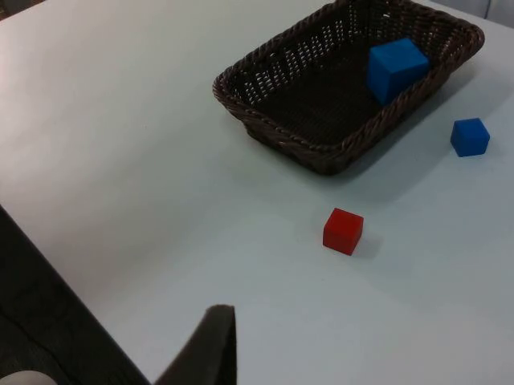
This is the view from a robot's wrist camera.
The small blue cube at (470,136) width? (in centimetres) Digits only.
4.0
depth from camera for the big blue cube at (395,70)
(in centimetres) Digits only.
54.5
